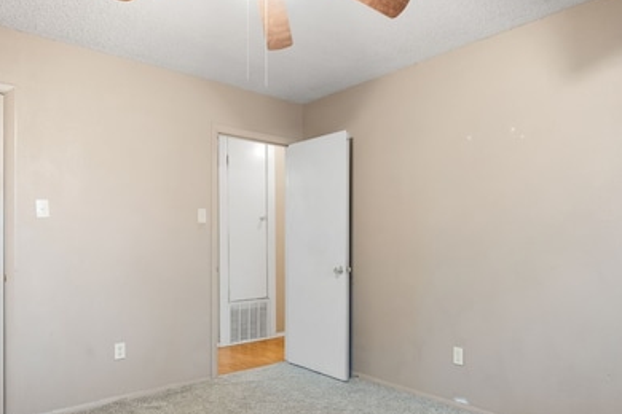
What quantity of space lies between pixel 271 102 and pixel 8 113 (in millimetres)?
2028

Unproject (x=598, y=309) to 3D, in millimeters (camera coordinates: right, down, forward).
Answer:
(1557, 560, 2355)

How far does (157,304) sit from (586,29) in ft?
10.7

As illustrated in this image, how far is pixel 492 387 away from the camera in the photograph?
9.05ft

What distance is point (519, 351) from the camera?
2.65 metres

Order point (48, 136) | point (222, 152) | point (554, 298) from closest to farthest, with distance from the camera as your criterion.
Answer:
point (554, 298)
point (48, 136)
point (222, 152)

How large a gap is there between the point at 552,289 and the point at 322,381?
6.21 ft

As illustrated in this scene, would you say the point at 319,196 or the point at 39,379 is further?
the point at 319,196

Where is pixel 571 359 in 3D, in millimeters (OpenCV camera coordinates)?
(1468, 860, 2432)

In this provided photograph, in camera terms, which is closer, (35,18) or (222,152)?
(35,18)

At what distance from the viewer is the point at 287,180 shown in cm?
424

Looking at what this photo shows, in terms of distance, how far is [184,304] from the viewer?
11.4ft

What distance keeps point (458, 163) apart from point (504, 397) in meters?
1.54

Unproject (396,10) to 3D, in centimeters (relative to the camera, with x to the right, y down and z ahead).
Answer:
(34, -76, 182)

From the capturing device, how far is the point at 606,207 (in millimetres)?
2368

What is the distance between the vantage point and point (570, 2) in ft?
8.27

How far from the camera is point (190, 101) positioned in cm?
365

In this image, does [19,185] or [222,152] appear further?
[222,152]

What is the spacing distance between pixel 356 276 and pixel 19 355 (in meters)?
2.42

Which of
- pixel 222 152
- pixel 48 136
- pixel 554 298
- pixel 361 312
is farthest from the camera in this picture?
pixel 222 152

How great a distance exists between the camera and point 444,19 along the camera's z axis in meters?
2.72

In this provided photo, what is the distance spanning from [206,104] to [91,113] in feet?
2.90

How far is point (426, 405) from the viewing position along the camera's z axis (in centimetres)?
299
